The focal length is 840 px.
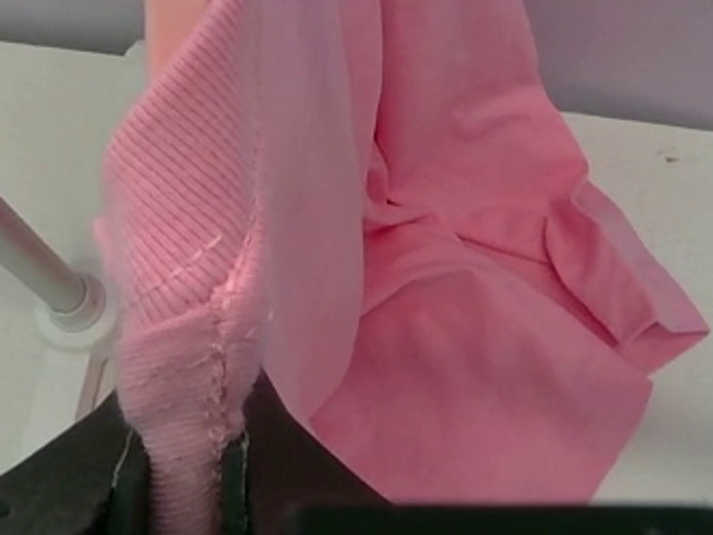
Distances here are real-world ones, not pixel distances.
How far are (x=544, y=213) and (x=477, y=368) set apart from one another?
0.085 m

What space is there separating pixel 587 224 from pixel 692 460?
0.135m

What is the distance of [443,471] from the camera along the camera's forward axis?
1.386ft

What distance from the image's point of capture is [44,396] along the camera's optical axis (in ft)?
1.567

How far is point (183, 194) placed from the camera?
0.090m

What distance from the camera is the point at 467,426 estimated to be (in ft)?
1.397

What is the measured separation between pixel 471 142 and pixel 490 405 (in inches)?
5.11

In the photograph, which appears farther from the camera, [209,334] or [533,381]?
[533,381]

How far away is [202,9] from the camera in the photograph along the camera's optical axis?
0.091 meters

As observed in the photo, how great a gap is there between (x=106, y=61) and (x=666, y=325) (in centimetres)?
39.6

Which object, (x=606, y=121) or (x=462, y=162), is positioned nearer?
(x=462, y=162)

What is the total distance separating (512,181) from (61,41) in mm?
358

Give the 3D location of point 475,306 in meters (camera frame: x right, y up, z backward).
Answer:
(0.057, -0.019, -0.425)

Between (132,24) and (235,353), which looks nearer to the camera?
(235,353)

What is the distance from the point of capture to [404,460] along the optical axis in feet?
1.373

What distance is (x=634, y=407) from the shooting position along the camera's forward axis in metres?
0.439

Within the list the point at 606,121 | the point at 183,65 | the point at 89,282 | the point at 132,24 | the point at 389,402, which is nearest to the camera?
the point at 183,65

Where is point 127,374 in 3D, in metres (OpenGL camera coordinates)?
(-0.026, -0.012, -0.092)

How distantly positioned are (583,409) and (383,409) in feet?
0.325

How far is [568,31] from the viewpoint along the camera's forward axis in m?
0.474

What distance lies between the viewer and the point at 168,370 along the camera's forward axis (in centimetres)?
9.2

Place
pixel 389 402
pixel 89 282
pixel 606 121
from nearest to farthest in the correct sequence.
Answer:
pixel 389 402 → pixel 89 282 → pixel 606 121

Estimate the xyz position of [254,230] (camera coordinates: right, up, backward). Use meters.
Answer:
(-0.012, 0.004, -0.095)
